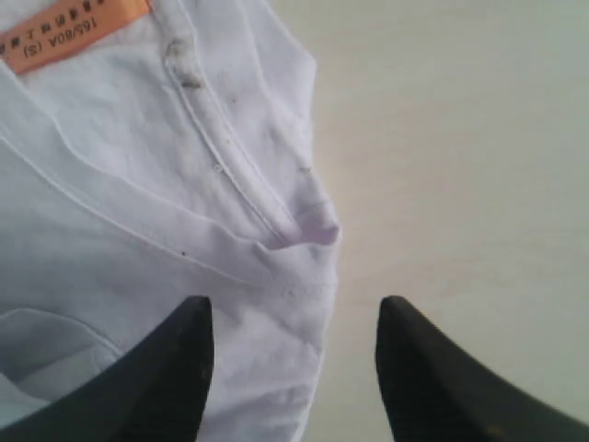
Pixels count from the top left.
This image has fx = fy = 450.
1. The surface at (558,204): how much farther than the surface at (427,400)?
66 millimetres
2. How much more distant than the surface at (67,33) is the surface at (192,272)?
29 millimetres
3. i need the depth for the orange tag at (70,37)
141 millimetres
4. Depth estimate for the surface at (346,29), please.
136 millimetres
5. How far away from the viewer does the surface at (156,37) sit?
141 millimetres
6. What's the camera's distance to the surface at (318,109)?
146 millimetres
